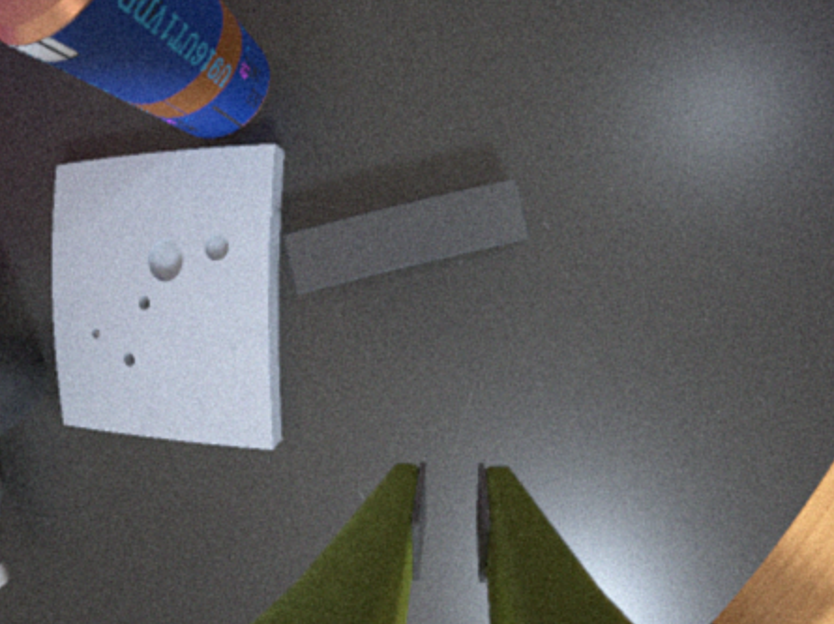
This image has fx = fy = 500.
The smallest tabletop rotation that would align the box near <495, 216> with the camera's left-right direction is 14 degrees.
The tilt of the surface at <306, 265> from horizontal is 0 degrees.
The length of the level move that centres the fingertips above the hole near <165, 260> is 138 mm.
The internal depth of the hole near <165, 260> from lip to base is 6 mm.
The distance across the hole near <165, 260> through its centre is 20 mm.
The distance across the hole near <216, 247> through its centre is 12 mm.
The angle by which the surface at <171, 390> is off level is 0 degrees.
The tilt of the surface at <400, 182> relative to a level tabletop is 0 degrees.
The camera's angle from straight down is 6 degrees.
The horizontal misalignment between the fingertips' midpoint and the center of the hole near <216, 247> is 116 mm.
